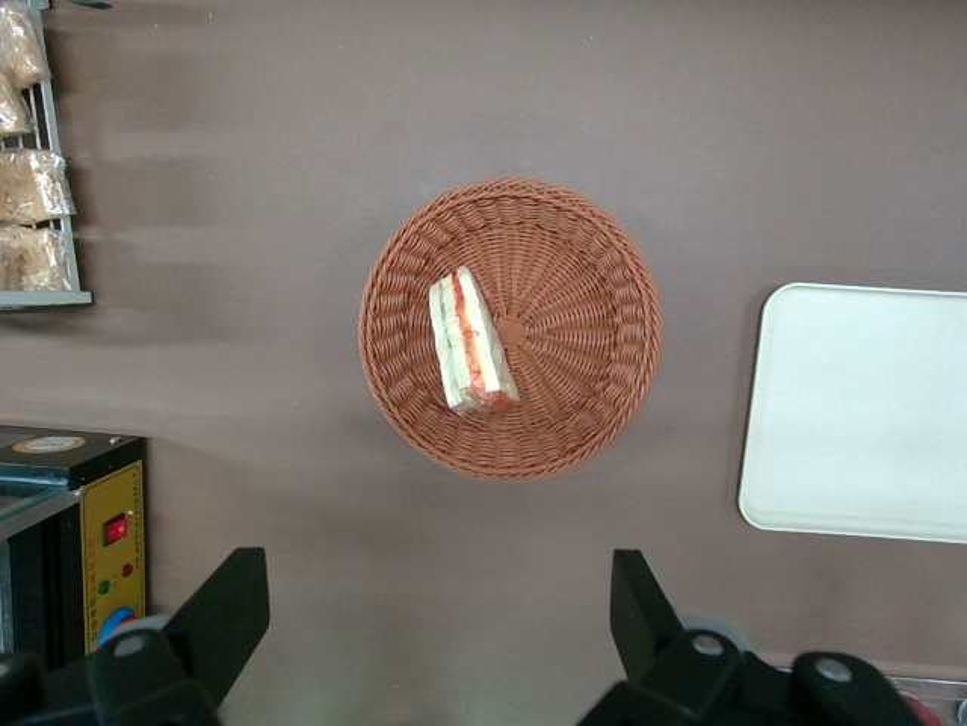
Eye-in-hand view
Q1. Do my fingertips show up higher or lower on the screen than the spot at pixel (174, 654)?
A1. higher

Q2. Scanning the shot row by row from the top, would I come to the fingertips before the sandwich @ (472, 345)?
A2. no

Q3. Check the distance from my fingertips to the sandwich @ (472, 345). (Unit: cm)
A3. 37.0

